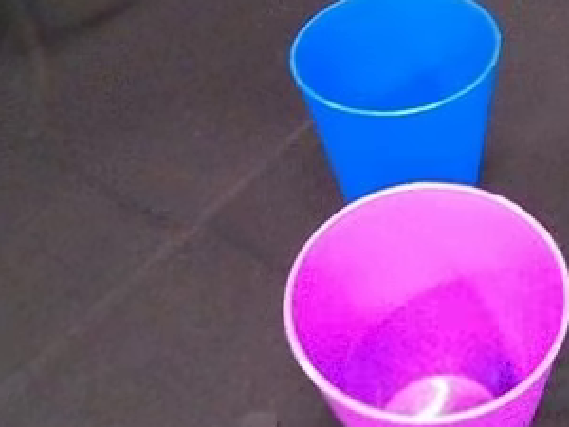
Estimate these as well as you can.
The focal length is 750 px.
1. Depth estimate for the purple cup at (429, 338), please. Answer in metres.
Estimated at 0.223 m.
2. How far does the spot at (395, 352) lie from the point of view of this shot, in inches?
I'd estimate 8.8 in.
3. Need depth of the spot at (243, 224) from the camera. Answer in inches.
It's about 11.8 in away.
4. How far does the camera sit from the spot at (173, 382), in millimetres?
Around 260 mm.
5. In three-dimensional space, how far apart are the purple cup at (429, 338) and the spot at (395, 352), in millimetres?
It's about 11 mm.
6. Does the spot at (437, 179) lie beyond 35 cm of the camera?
Nope
